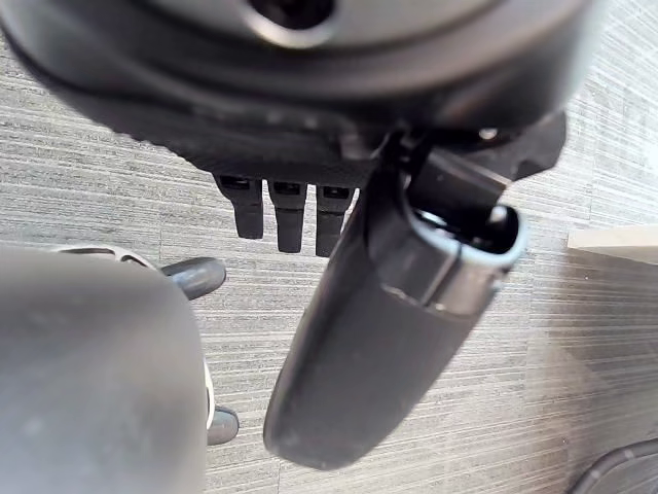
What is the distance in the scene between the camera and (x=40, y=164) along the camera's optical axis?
0.51 metres

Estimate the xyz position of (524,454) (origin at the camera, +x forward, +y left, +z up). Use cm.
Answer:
(92.7, -53.9, -58.0)

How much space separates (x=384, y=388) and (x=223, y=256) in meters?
0.60

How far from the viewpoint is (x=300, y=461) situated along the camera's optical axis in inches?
3.32

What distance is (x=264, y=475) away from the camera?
64.8cm

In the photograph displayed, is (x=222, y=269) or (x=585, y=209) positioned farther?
(x=585, y=209)

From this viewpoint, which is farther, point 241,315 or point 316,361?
point 241,315

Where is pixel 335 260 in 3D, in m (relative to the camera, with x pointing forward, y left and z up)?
(0.063, 0.002, 0.000)

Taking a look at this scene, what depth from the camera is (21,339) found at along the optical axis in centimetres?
10.4

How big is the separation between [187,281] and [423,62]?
1.825ft

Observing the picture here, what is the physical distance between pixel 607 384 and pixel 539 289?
491mm

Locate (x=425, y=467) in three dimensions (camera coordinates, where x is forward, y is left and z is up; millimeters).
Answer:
(791, -207, -528)

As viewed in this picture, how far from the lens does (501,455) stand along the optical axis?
890mm

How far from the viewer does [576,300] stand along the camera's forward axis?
1015 mm

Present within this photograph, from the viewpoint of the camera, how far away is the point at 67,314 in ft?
0.39

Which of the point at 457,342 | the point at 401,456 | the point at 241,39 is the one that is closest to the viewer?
the point at 241,39

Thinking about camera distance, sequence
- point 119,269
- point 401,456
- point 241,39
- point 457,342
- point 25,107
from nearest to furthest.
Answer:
point 241,39 < point 457,342 < point 119,269 < point 25,107 < point 401,456

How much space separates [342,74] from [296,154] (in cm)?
2.0

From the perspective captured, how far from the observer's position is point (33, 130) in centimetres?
50.7

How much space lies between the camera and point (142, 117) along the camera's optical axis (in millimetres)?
52

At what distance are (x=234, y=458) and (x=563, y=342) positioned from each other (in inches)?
39.18

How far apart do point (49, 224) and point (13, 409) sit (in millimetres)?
582

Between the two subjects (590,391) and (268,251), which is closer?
(268,251)
